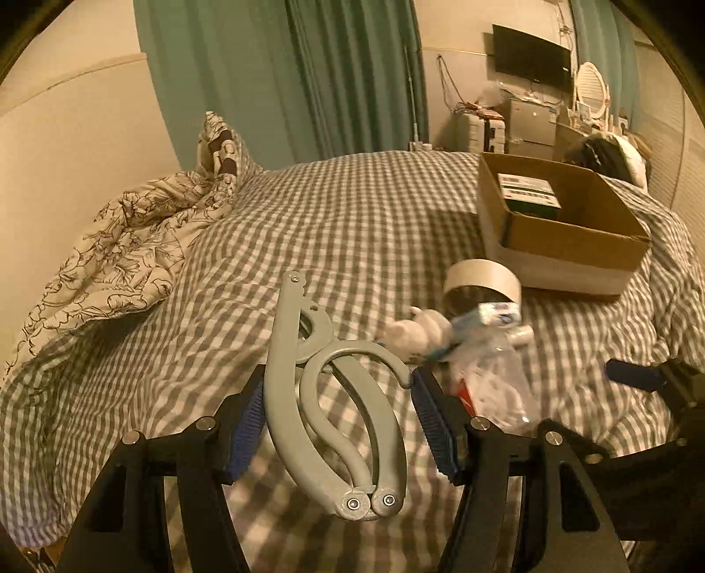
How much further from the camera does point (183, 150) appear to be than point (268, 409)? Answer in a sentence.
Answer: It's 21.4 inches deeper.
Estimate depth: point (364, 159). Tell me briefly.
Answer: Looks like 23.4 inches.
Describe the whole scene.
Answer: A gripper is over a bed with a checked cover, with a pale grey-green folding object between its jaws. An open cardboard box, a roll of tape, a clear plastic bag and other small items lie on the bed. Behind it are green curtains, a wall-mounted screen and some furniture.
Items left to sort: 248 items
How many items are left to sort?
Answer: There are 248 items left to sort.
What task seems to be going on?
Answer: A two-jawed gripper seems to be picking up or moving a folded pale grey-green object above a bed.
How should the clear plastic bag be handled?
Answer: Pinch it gently and lift it slowly so the thin plastic doesn't tear and the contents don't spill.
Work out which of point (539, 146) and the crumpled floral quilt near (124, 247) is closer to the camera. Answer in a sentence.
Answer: It looks like the crumpled floral quilt near (124, 247) is nearer.
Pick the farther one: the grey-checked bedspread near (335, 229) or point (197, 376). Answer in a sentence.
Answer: It would be the grey-checked bedspread near (335, 229).
